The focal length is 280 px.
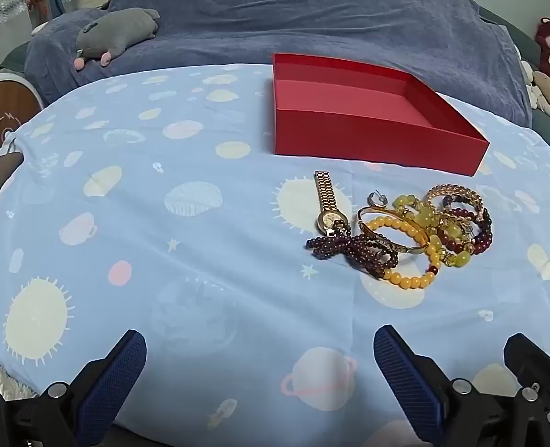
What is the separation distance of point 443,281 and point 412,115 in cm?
30.0

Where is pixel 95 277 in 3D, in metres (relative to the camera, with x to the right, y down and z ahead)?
(-0.124, 0.035, 0.162)

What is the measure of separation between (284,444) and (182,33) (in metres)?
1.489

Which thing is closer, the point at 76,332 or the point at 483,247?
the point at 76,332

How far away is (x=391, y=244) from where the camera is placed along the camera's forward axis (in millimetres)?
177

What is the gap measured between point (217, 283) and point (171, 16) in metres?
1.498

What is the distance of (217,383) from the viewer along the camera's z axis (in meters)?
0.124

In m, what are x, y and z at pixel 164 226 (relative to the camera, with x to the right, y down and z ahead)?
(-0.081, 0.001, 0.197)

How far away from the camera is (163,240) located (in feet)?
0.615

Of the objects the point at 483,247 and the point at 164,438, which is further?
the point at 483,247

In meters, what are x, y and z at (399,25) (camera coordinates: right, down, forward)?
(0.593, -0.939, 0.983)

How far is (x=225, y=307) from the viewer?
15.6 centimetres

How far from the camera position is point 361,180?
247 mm

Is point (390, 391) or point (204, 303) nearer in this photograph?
point (390, 391)

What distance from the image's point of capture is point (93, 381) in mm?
61

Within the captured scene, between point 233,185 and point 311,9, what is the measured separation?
124.7 centimetres

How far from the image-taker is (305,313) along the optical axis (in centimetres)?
15.6

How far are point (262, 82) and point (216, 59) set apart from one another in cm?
55.8

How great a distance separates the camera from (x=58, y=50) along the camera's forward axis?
2.389 ft

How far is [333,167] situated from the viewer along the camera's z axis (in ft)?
0.843

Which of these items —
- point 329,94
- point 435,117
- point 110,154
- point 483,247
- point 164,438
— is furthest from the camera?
point 329,94

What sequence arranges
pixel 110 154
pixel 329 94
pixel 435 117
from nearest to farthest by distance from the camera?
pixel 110 154 < pixel 435 117 < pixel 329 94

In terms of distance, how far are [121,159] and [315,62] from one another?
1.087 ft
